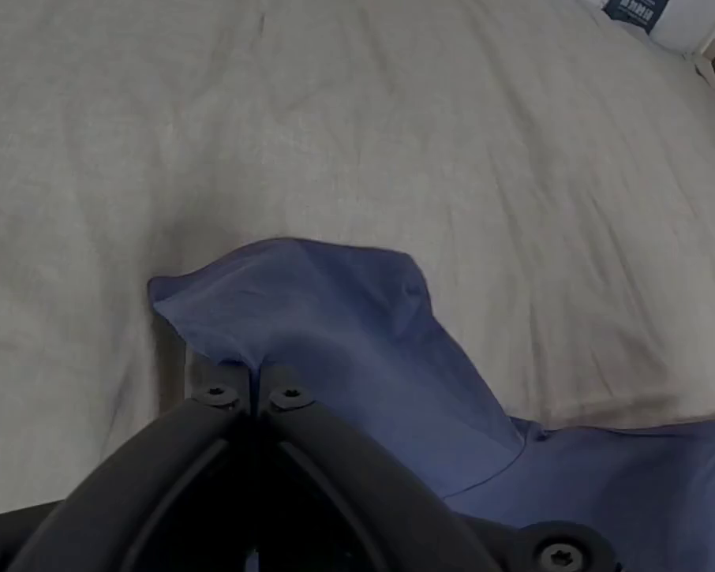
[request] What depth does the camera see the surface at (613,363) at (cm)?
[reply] 33.0 centimetres
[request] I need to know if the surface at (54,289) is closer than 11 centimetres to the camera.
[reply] no
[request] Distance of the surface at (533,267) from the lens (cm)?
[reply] 33.6 centimetres
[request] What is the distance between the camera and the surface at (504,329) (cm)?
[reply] 30.2 centimetres
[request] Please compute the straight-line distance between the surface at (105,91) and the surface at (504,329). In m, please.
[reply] 0.324 metres
